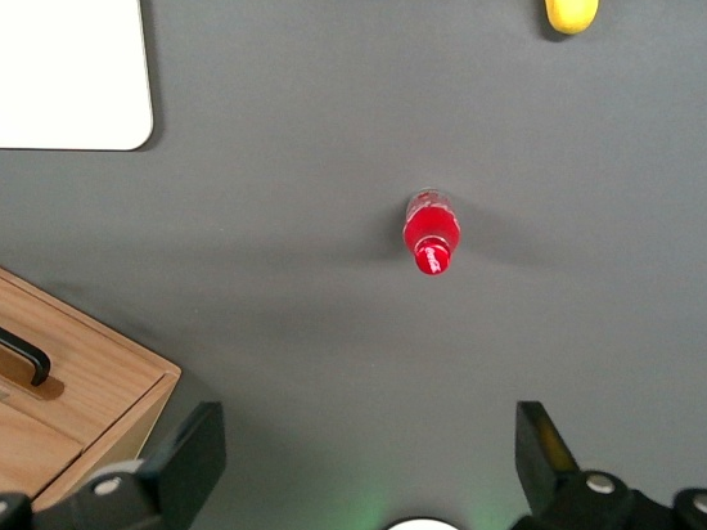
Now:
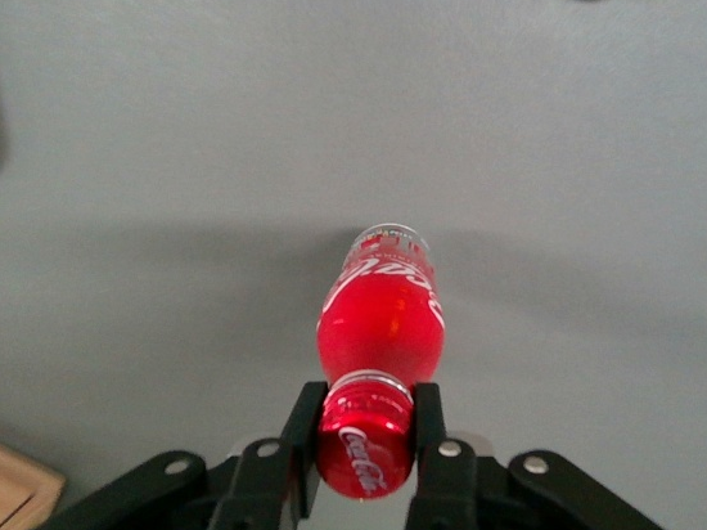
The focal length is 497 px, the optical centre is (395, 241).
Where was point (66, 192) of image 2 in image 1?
[200, 160]
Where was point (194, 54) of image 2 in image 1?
[295, 70]
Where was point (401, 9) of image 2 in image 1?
[433, 44]
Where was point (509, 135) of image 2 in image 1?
[502, 127]
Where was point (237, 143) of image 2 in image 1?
[320, 129]
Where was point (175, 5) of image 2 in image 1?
[285, 38]
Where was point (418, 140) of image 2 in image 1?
[442, 130]
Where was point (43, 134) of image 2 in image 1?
[188, 121]
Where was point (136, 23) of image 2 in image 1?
[258, 49]
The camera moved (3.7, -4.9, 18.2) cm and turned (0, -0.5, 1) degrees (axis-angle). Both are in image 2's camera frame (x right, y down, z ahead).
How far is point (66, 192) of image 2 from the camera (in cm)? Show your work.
Same point in image 1: (200, 160)
Lens distortion: small
Without the rotation = (200, 160) rotated by (0, 0.5, -1) degrees = (204, 164)
Disparity in x = 204 - 66 = 138 px
Pixels from centre = 204 - 395 = -191 px
Depth = (focal length * move right - pixels from centre * move ahead) / disparity = (497 * 3.7 - (-191) * 18.2) / 138 = (1838.9 - (-3476.2)) / 138 = 5315.1 / 138 = 38.5 cm
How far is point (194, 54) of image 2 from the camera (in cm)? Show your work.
Same point in image 1: (295, 70)
Lens distortion: small
Without the rotation = (295, 70) rotated by (0, 0.5, -1) degrees = (297, 72)
Disparity in x = 297 - 194 = 103 px
Pixels from centre = 297 - 395 = -98 px
Depth = (focal length * move right - pixels from centre * move ahead) / disparity = (497 * 3.7 - (-98) * 18.2) / 103 = (1838.9 - (-1783.6)) / 103 = 3622.5 / 103 = 35.2 cm
